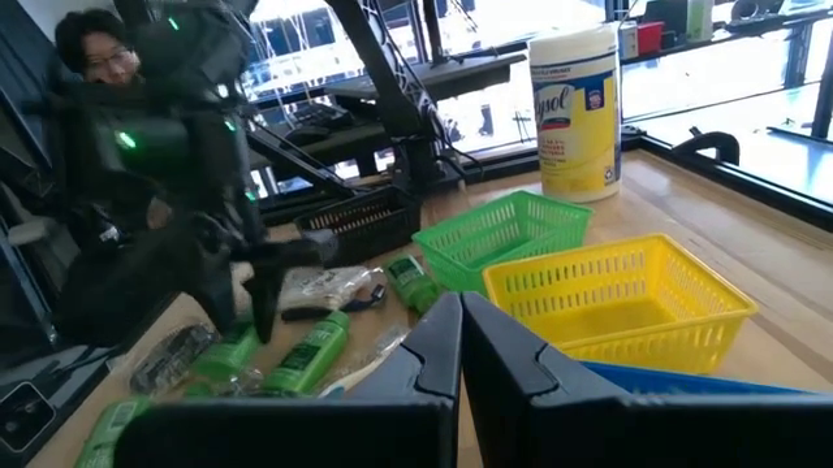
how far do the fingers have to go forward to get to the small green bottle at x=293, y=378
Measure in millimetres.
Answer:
About 173 mm, forward only.
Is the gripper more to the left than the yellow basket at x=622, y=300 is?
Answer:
yes
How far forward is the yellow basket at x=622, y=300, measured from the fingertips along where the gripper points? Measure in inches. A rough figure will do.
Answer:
Estimated 9 in.
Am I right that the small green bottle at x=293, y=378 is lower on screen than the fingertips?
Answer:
Yes.
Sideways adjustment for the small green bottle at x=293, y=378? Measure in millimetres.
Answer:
From here, 114 mm left.
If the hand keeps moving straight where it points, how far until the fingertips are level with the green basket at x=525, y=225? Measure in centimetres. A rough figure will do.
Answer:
Around 37 cm to go.
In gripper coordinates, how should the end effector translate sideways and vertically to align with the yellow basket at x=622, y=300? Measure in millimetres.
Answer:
The gripper should go 155 mm right and 121 mm down.
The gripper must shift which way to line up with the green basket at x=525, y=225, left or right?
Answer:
I'd say right.
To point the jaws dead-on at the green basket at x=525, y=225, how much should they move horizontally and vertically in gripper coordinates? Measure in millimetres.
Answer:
The in-plane displacement from the gripper axis to the green basket at x=525, y=225 amounts to 107 mm right and 110 mm down.
